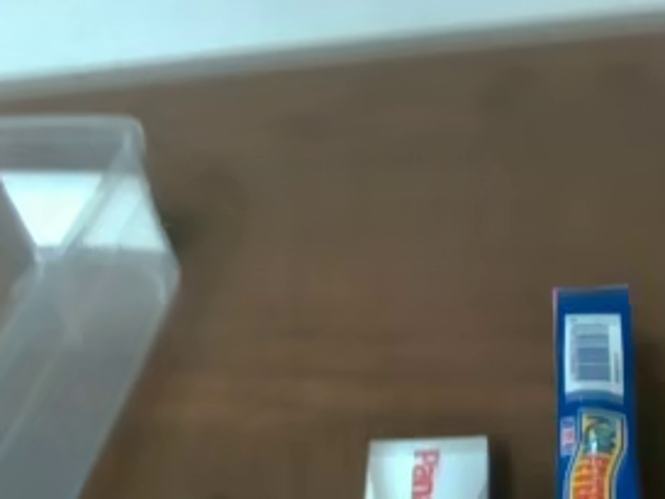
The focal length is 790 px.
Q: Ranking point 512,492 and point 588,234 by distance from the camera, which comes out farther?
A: point 588,234
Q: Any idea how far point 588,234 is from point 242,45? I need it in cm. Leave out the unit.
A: 33.1
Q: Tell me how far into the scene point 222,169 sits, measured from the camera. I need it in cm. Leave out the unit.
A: 54.0
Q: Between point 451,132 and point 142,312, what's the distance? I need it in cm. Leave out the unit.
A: 23.1
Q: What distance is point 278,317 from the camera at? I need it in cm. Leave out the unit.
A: 43.0
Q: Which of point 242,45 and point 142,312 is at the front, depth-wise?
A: point 142,312
